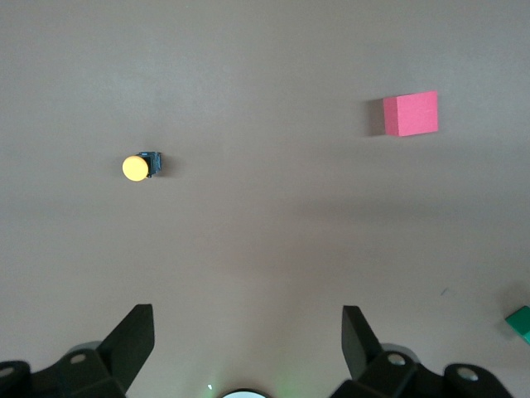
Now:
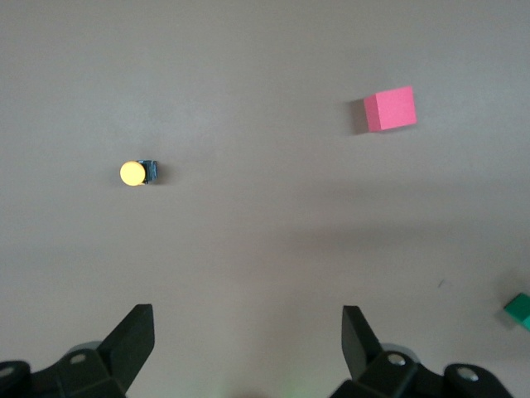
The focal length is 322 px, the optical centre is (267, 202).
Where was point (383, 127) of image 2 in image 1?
[401, 133]
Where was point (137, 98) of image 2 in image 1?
[141, 85]
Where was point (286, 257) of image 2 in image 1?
[290, 257]
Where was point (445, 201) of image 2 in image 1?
[459, 210]
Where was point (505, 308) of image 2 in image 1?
[507, 319]
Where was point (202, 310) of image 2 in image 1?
[202, 303]
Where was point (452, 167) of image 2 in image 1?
[470, 176]
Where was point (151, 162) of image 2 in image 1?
[156, 154]
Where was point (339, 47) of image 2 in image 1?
[362, 40]
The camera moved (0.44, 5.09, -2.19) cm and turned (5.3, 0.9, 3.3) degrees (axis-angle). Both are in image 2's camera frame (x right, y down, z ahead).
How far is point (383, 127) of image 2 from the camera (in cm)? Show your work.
In image 1: (401, 133)
Lens distortion: small
With the camera's turn undone = (401, 133) rotated by (-5.3, -0.9, -3.3) degrees = (390, 157)
Parallax in y = 157 - 127 = 30 px
Pixels from centre = 157 - 202 = -45 px
Depth = (focal length * move down - pixels from centre * move ahead) / parallax = (322 * 5.09 - (-45) * (-2.19)) / 30 = (1638.98 - 98.55) / 30 = 1540.43 / 30 = 51.3 cm
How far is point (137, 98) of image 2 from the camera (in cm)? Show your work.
In image 1: (141, 85)
Lens distortion: small
With the camera's turn undone = (141, 85) rotated by (-5.3, -0.9, -3.3) degrees = (133, 124)
Parallax in y = 124 - 98 = 26 px
Pixels from centre = 124 - 202 = -78 px
Depth = (focal length * move down - pixels from centre * move ahead) / parallax = (322 * 5.09 - (-78) * (-2.19)) / 26 = (1638.98 - 170.82) / 26 = 1468.16 / 26 = 56.5 cm
